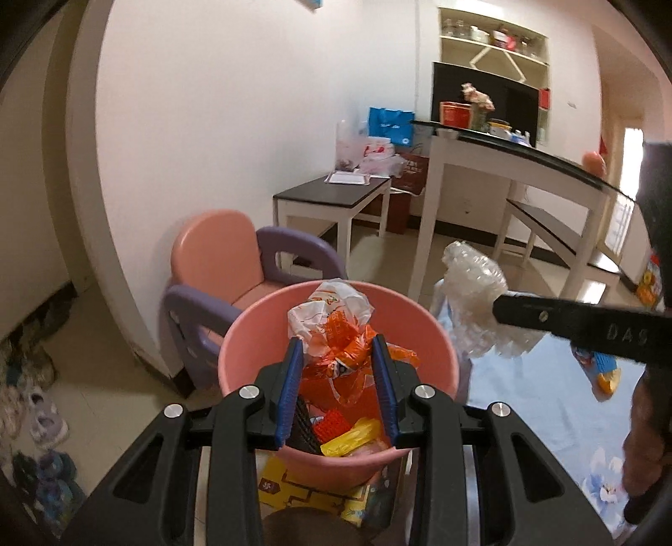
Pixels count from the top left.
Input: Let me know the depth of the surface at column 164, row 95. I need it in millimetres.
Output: The camera is 370 millimetres from the surface at column 164, row 95.
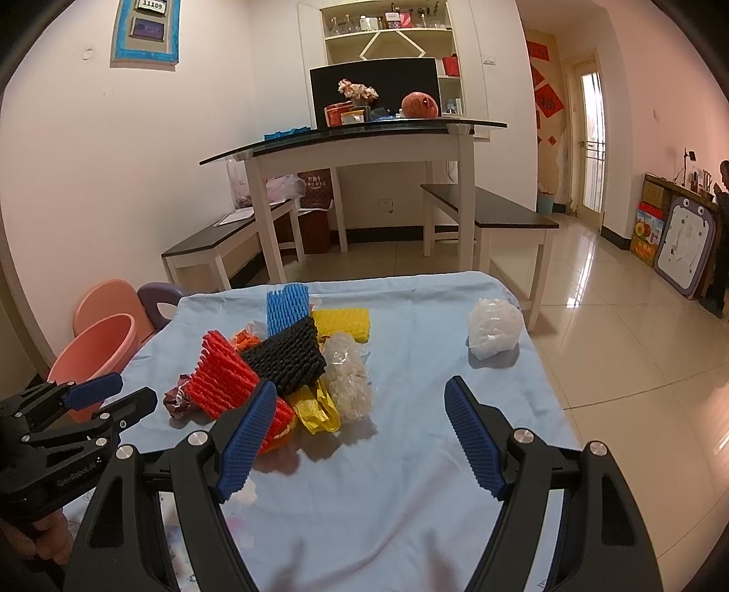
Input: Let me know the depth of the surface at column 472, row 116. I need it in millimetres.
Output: The camera is 1402 millimetres from the surface at column 472, row 116.
